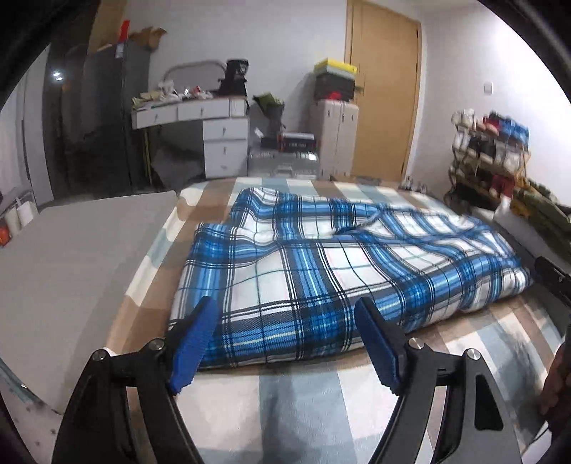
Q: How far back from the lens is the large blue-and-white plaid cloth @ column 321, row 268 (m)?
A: 0.19 m
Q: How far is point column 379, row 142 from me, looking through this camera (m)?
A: 2.01 m
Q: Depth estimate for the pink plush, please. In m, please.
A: I don't see any pink plush in this image.
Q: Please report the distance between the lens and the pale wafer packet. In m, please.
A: I can't see the pale wafer packet here.
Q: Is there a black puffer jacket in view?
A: nope
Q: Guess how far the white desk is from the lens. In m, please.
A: 1.33 m
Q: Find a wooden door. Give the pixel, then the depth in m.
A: column 382, row 89, 1.67 m
